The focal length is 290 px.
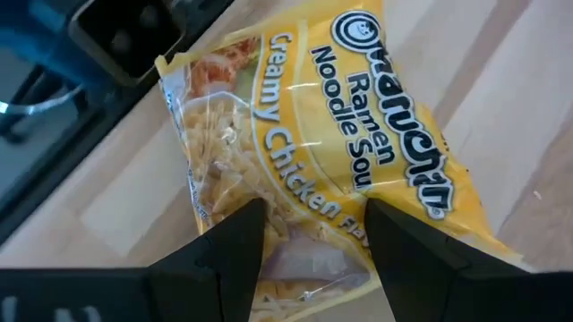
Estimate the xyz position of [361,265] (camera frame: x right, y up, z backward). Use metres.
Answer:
(0.023, -0.034, -0.095)

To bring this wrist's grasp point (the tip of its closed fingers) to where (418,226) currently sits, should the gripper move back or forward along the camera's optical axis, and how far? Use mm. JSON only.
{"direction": "back", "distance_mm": 30}

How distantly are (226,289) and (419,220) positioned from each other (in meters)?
0.057

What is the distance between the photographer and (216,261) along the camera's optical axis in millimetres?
62

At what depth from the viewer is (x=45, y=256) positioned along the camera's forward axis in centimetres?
13.4

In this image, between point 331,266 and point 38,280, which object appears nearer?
point 38,280

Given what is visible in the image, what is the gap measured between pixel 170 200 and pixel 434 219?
11.1 cm

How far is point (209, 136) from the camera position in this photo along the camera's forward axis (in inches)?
3.99

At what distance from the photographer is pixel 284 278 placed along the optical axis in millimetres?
98

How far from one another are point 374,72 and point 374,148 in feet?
0.087

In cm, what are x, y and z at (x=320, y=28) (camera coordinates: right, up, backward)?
(1.1, 4.9, -10.4)

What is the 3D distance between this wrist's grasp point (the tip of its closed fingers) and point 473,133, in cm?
8.7

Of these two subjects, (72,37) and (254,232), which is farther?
(72,37)

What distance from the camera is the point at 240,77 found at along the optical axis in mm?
103

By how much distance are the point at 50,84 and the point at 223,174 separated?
12.3 centimetres

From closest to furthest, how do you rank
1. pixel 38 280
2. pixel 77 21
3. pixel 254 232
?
pixel 38 280
pixel 254 232
pixel 77 21

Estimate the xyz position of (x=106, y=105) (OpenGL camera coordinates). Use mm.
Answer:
(-94, 29, -147)

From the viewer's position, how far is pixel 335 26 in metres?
0.104

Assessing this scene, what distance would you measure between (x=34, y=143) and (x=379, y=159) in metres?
0.165

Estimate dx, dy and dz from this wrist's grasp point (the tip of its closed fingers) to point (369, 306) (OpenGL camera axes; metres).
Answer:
(0.024, -0.045, -0.019)

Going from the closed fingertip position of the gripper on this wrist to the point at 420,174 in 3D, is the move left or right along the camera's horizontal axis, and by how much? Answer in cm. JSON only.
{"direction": "right", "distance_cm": 3.1}

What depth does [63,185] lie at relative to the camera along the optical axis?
0.141 m

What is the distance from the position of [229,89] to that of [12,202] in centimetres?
12.6

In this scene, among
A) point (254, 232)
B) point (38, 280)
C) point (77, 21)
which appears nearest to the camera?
point (38, 280)

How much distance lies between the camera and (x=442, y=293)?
0.060 meters

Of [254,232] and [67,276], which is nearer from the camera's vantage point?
[67,276]

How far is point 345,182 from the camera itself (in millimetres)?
93
